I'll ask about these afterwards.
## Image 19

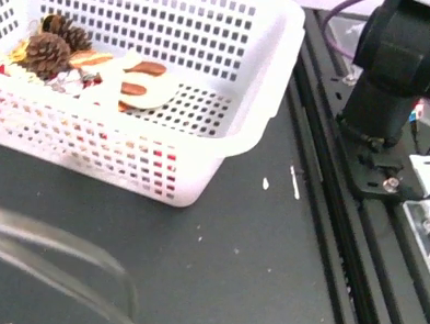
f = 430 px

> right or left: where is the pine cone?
left
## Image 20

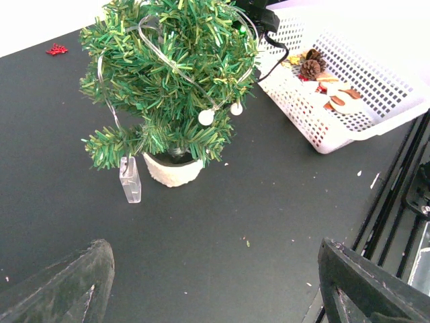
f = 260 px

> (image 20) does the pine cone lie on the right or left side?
right
